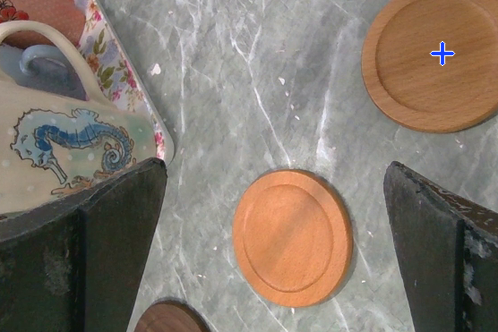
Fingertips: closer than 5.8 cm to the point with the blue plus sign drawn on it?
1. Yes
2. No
2.
